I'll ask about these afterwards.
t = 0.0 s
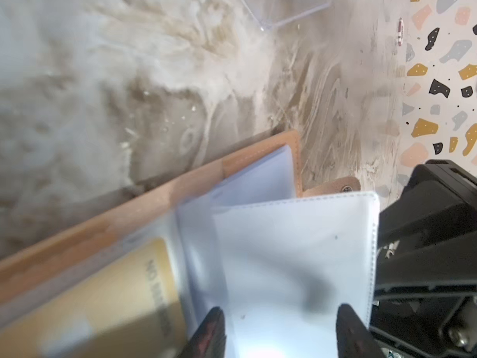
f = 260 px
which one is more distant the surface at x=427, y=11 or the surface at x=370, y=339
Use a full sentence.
Of the two, the surface at x=427, y=11 and the surface at x=370, y=339, the farther is the surface at x=427, y=11.

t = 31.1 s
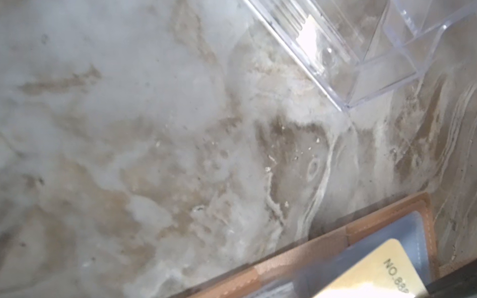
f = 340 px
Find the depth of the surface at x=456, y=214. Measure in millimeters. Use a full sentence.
In this image, the depth of the surface at x=456, y=214 is roughly 184 mm.

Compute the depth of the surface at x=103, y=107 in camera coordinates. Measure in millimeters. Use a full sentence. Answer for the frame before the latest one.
The distance between the camera and the surface at x=103, y=107 comes out to 74 mm.

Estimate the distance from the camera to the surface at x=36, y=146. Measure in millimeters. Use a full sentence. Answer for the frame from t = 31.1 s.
Measured from the camera, the surface at x=36, y=146 is 82 mm away.

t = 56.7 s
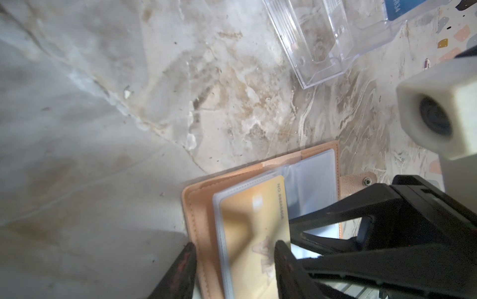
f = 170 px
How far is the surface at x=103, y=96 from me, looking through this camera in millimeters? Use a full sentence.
The surface at x=103, y=96 appears at a camera distance of 73 mm.

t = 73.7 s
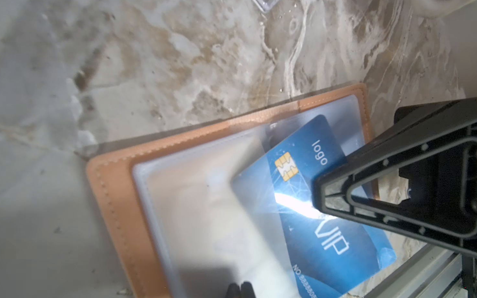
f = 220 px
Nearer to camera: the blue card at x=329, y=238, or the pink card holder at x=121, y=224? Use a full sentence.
In this photo, of the blue card at x=329, y=238 and the pink card holder at x=121, y=224, the one closer to the camera is the pink card holder.

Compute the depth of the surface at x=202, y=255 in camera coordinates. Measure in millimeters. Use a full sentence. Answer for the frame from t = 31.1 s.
The surface at x=202, y=255 has a depth from the camera of 100 mm.

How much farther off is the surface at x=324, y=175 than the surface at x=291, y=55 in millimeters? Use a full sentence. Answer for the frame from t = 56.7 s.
The depth of the surface at x=324, y=175 minus the depth of the surface at x=291, y=55 comes out to 31 mm.

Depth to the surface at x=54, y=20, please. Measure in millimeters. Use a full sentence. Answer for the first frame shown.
The camera depth at the surface at x=54, y=20 is 65 mm.

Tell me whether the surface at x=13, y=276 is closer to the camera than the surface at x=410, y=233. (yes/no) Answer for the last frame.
Yes

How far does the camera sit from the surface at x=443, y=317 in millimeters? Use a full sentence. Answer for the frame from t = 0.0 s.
The surface at x=443, y=317 is at a depth of 99 mm.

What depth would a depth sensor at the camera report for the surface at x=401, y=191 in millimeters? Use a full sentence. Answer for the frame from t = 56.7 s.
Along the camera's viewing axis, the surface at x=401, y=191 is 115 mm out.

